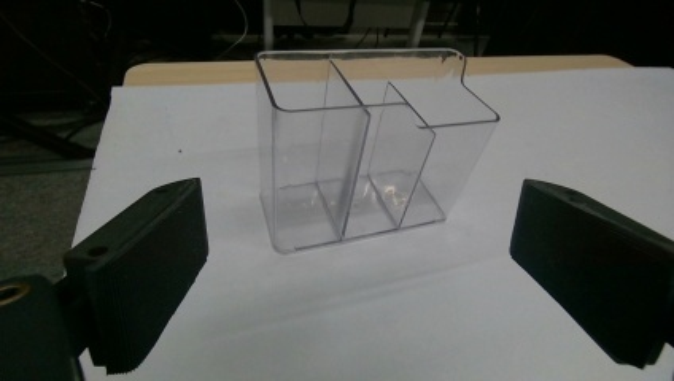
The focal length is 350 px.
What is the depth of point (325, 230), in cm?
21.7
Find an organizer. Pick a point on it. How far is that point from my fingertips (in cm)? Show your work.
Where the fingertips would meet: pixel (366, 213), depth ≈ 11.4 cm
Organizer: pixel (375, 124), depth ≈ 17.0 cm
Forward = object depth − fingertip depth = 17.0 − 11.4 = 5.6 cm
Right of the fingertips ≈ 0.9 cm
Down from the fingertips ≈ -4.0 cm
Distance = √(forward² + right² + down²) = √(5.6² + 0.9² + (-4.0)²) = 6.9 cm
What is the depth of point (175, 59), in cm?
164.8
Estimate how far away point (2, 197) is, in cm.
101.9
